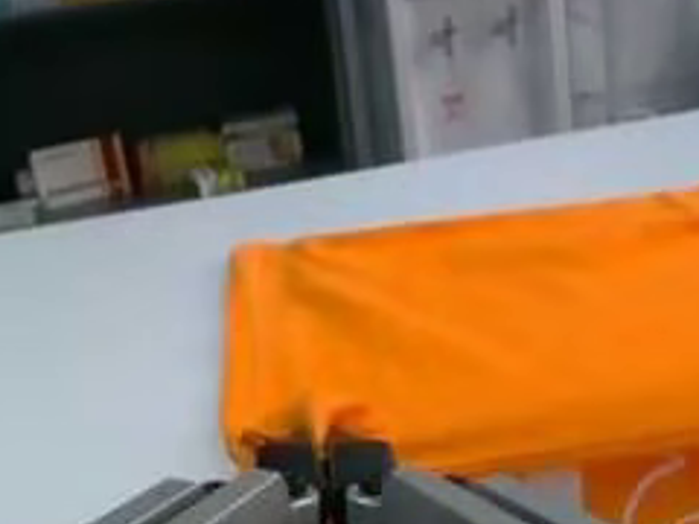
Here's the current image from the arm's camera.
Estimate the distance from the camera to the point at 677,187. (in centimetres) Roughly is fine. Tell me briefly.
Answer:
Roughly 55 centimeters.
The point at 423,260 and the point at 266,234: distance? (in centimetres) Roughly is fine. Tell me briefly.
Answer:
Estimated: 11 centimeters.
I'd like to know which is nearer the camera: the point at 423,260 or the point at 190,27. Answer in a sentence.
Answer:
That's the point at 423,260.
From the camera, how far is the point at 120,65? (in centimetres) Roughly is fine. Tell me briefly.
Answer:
Estimated at 186 centimeters.
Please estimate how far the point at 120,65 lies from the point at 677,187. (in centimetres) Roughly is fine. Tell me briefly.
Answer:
Just about 150 centimeters.
